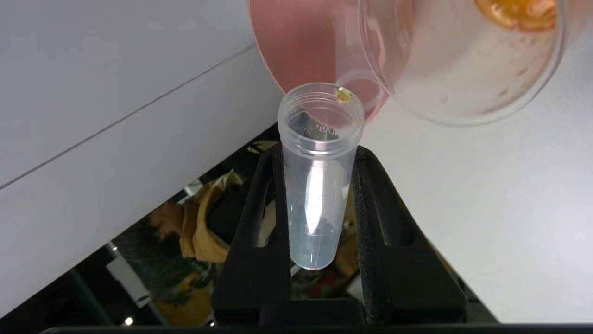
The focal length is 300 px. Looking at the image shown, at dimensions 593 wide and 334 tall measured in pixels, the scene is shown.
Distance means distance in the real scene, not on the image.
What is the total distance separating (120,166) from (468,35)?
0.459 meters

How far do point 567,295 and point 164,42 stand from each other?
18.55 inches

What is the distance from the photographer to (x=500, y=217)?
287 millimetres

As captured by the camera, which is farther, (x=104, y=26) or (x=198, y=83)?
(x=198, y=83)

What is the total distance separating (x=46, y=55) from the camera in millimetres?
239

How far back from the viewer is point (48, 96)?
270 mm

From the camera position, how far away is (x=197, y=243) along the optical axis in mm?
985

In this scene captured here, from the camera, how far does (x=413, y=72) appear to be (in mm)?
267

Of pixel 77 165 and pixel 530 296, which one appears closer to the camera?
pixel 530 296

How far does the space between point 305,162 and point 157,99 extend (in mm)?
334

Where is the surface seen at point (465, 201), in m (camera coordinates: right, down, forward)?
(0.180, 0.038, 0.311)

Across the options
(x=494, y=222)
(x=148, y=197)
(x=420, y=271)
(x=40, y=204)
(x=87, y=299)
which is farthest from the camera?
(x=87, y=299)

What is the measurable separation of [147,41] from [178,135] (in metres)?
0.215

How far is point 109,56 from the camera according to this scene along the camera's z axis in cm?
28.0

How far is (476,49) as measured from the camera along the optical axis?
214 millimetres

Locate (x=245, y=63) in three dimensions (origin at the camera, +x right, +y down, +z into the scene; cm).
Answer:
(-7.5, -15.7, 46.3)

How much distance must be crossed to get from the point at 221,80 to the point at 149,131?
0.420 feet

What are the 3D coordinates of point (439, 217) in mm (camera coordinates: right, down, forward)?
(177, 64, 360)

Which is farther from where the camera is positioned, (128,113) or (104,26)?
(128,113)

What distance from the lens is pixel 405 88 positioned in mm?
285

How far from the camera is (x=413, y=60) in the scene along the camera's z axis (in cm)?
26.0

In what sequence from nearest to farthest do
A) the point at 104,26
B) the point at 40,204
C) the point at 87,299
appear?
1. the point at 104,26
2. the point at 40,204
3. the point at 87,299

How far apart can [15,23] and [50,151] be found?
161 millimetres
